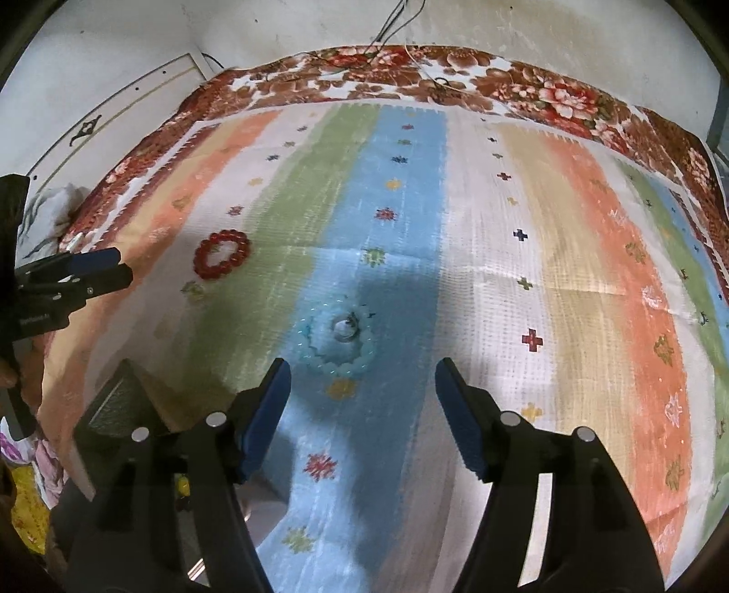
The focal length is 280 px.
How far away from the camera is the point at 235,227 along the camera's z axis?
0.301 m

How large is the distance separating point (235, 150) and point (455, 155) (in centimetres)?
37.9

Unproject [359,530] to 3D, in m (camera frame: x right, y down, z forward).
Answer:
(-0.004, 0.150, 0.132)

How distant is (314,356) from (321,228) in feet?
0.450

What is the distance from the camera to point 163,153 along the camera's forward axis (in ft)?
1.698

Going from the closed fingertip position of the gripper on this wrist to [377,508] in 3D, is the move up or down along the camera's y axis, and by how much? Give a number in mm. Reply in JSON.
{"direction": "down", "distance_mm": 100}

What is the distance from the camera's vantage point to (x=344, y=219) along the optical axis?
0.941ft

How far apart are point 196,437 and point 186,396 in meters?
0.173

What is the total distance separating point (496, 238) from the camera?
25.6 centimetres

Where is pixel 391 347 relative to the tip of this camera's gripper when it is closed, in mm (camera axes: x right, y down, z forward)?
(18, 2, 77)

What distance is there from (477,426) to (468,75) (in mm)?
828

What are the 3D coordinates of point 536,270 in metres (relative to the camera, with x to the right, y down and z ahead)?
(0.164, -0.023, 0.232)

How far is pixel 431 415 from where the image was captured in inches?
6.91

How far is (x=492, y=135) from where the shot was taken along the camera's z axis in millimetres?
387

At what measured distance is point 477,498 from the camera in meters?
0.137

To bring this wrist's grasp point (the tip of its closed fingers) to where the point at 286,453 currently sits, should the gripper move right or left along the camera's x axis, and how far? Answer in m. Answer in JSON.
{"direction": "left", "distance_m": 0.056}

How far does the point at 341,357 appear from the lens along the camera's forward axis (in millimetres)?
206

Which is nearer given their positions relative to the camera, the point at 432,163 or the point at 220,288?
the point at 220,288

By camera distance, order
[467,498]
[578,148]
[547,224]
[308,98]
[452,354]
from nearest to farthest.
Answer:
[467,498] → [452,354] → [547,224] → [578,148] → [308,98]

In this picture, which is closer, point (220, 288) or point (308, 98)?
point (220, 288)

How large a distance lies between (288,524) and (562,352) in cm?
24.5

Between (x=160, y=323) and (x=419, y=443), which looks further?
(x=160, y=323)

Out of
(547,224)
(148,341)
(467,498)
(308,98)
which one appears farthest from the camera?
(308,98)

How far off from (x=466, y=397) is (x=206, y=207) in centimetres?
39.2

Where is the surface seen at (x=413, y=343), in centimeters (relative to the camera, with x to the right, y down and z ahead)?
(3.7, 3.6, 20.7)

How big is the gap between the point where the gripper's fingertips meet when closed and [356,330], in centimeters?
8.9

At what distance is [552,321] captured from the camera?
0.202 meters
